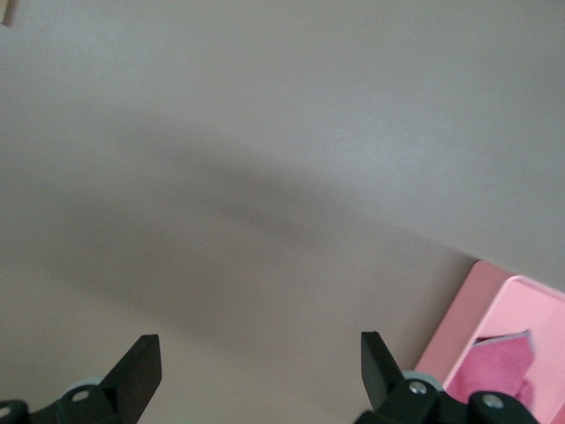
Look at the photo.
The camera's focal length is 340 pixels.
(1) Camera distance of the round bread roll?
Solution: I don't see any round bread roll in this image.
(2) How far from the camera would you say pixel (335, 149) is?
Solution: 50.5cm
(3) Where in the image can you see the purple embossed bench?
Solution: The camera can't see the purple embossed bench from here.
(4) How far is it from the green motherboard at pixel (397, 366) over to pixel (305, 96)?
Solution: The camera can't see the green motherboard from here.
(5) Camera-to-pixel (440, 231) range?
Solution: 50.7cm
